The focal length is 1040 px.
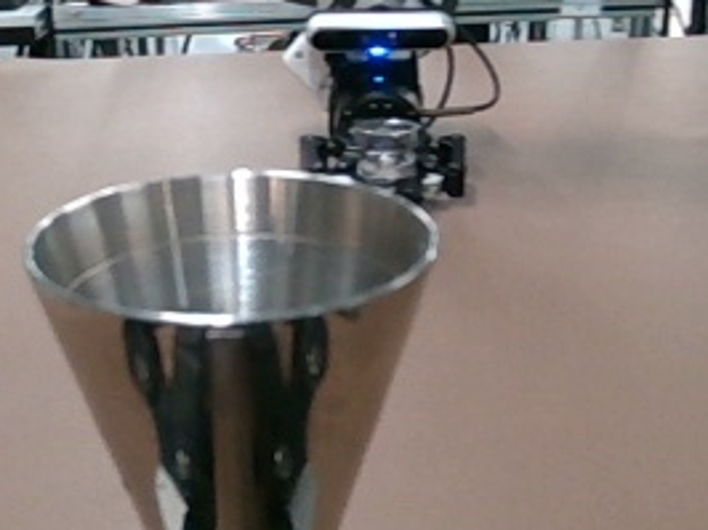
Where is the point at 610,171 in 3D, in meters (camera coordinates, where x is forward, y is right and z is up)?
(0.871, 0.214, 0.078)

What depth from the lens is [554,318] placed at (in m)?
0.605

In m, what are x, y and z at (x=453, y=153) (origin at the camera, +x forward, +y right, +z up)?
(0.804, 0.077, 0.087)

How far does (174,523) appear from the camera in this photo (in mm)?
121

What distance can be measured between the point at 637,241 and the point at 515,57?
673 millimetres

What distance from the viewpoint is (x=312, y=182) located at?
139 millimetres

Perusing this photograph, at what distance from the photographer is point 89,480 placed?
1.480ft

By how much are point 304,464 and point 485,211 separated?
2.216 feet

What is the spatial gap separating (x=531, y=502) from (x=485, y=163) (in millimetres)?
506

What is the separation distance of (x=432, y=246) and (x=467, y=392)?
41.3 centimetres

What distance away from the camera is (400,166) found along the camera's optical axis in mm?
763

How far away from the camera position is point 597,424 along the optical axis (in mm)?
491

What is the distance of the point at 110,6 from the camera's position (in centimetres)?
192.0

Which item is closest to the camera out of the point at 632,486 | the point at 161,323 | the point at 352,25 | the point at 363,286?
the point at 161,323

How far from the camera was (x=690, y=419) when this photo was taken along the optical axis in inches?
19.52

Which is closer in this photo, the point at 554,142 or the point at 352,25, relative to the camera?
the point at 352,25

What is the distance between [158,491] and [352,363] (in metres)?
0.028

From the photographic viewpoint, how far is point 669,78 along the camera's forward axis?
1205mm

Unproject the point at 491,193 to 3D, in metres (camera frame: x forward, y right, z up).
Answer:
(0.822, 0.108, 0.057)

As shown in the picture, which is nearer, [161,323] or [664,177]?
[161,323]

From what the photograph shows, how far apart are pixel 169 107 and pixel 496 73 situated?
403 millimetres

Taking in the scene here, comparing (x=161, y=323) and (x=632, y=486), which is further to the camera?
(x=632, y=486)

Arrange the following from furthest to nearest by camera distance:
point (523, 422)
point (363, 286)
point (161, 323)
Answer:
point (523, 422) > point (363, 286) > point (161, 323)
